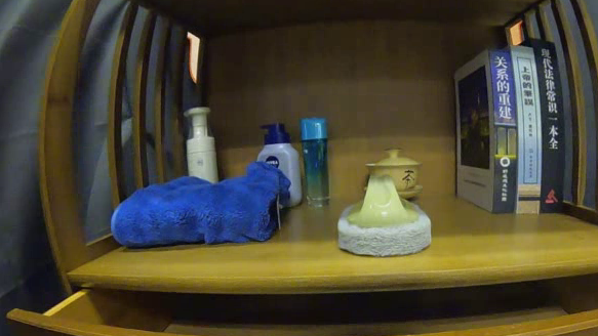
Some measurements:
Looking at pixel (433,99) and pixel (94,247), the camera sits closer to pixel (94,247).
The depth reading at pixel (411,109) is 0.54 metres.
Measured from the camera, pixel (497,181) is 0.36 metres away.
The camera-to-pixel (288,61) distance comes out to 0.58 metres.
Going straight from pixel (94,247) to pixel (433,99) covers 0.55 metres.
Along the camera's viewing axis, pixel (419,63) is 0.54 metres out.
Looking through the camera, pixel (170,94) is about 0.48 metres away.
